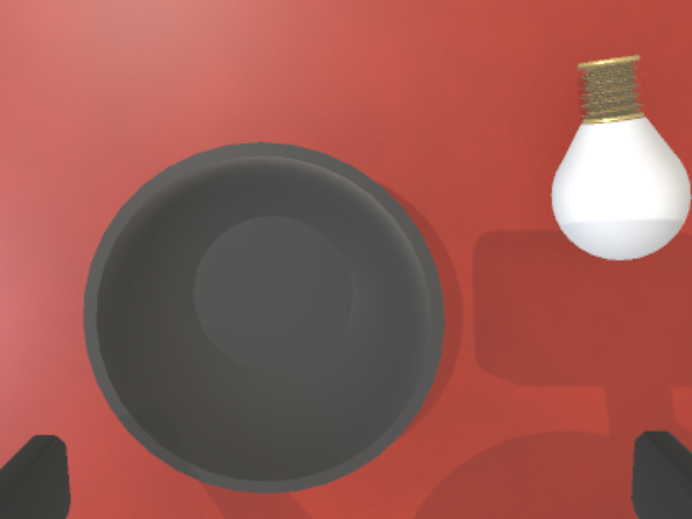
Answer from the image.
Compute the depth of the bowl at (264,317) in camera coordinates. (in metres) Its depth is about 0.191m.
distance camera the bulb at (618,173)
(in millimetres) Estimated at 161mm.
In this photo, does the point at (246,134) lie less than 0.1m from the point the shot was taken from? no
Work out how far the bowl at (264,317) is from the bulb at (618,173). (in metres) roughly 0.092m
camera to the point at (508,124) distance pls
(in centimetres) The camera is 18.6cm from the point at (508,124).
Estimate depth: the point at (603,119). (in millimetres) Roughly 166mm.
